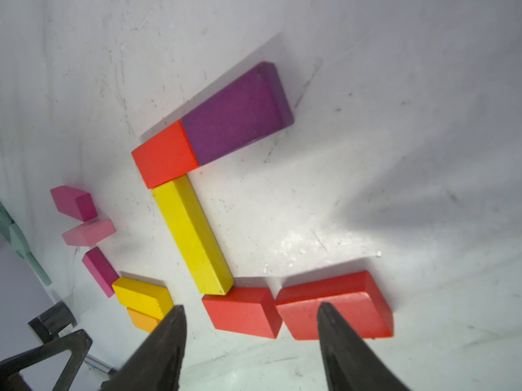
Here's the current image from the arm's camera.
(1) Gripper-frame vertical error to the dark purple block seen at (x=246, y=111)? Tell me briefly.
Solution: Just 7.2 cm up.
(2) Gripper-frame vertical error to the yellow block seen at (x=174, y=194)? Tell me briefly.
Solution: Just 1.7 cm up.
(3) Looking at the image, how far left or right of the fingertips is the dark purple block seen at (x=246, y=111)? Tell me briefly.
Solution: Roughly 0.3 cm to the left for the dark purple block seen at (x=246, y=111).
(4) Does the extended centerline of the gripper come within 3 cm of the red block seen at (x=244, y=311)?
Solution: No.
(5) State whether the yellow block seen at (x=174, y=194) appears left or right of the gripper. Tell me briefly.
Solution: Left.
